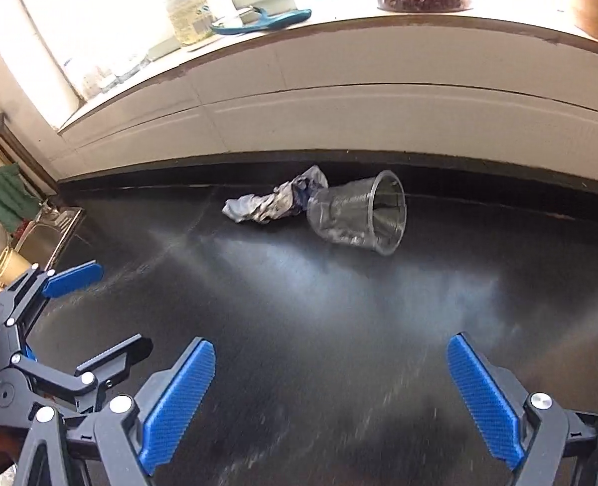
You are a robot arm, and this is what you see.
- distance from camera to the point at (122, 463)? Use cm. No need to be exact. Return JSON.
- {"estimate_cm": 5}
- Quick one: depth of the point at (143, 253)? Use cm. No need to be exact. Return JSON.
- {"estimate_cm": 38}
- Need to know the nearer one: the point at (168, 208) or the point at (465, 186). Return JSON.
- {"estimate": "point at (465, 186)"}
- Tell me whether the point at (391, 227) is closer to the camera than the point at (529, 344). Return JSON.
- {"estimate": false}
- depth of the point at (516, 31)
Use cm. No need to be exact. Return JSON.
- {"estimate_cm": 13}
